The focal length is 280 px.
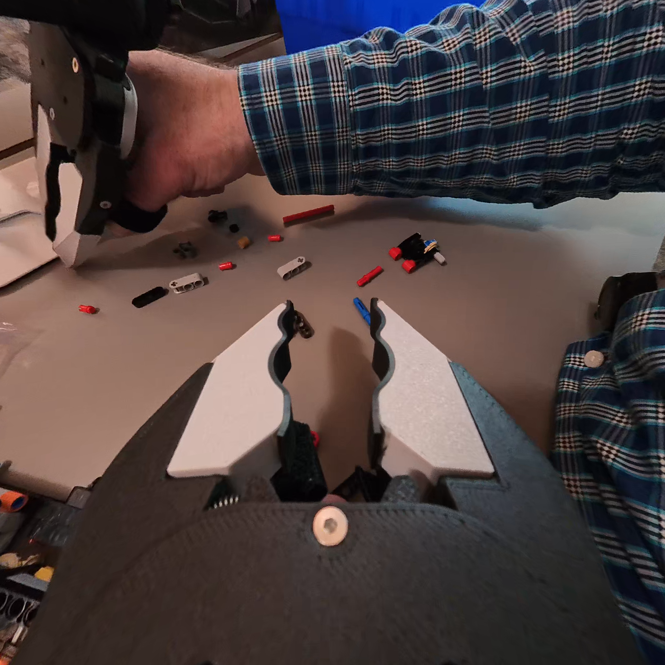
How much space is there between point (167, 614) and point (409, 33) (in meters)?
0.269

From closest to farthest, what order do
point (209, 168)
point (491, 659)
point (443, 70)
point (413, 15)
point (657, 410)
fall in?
point (491, 659) < point (657, 410) < point (443, 70) < point (209, 168) < point (413, 15)

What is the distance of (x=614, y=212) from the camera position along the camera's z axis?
0.247 meters

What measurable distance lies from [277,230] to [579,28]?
0.703ft

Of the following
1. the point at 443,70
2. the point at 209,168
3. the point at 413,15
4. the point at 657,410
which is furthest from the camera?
the point at 413,15

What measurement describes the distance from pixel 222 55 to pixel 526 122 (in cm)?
49.9

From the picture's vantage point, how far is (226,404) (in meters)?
0.077

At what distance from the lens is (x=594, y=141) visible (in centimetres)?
16.6

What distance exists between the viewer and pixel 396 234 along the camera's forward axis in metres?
0.241

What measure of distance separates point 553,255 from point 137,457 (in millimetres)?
290

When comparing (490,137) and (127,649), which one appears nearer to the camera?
(127,649)

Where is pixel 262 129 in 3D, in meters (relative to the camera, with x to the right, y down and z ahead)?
(-0.042, -0.123, 0.169)

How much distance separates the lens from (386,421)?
0.072m

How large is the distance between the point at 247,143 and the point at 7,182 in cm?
28.9

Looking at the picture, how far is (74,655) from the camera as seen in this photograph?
0.121ft

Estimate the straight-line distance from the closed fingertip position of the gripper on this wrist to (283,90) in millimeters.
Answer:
129

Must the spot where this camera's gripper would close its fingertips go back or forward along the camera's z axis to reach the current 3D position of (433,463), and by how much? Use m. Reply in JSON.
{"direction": "back", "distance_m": 0.089}

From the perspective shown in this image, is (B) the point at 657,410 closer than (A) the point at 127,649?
No

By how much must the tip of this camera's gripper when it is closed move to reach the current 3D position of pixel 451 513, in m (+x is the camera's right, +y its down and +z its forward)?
(0.021, 0.048, -0.101)

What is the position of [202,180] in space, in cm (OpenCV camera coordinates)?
(-9.0, -10.4, 19.2)

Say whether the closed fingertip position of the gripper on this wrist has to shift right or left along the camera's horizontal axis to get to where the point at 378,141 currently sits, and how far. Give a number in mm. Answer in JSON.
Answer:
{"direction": "right", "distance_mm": 29}

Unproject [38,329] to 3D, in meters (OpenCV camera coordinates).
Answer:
(-0.212, -0.002, 0.202)

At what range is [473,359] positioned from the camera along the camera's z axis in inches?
7.24

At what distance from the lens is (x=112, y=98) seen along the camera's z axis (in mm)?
137

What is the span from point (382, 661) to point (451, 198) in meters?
0.300

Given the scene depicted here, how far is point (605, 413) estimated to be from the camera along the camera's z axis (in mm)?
130

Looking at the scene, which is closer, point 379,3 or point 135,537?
point 135,537
